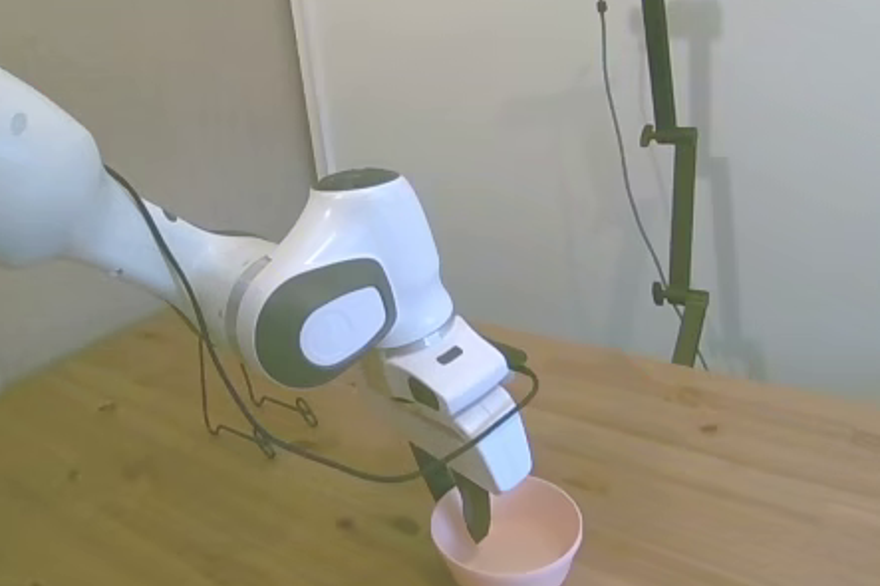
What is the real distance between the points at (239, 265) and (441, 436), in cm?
21.4
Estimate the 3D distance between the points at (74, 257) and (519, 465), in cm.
35.7
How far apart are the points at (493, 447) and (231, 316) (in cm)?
21.4
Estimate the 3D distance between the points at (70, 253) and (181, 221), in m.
0.10
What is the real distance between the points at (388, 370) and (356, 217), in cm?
12.9
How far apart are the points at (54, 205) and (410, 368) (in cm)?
28.8
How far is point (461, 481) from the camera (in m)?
0.65
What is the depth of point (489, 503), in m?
0.66
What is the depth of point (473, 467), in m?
0.60
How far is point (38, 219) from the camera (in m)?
0.43
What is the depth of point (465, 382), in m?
0.57
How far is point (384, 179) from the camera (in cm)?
57.2
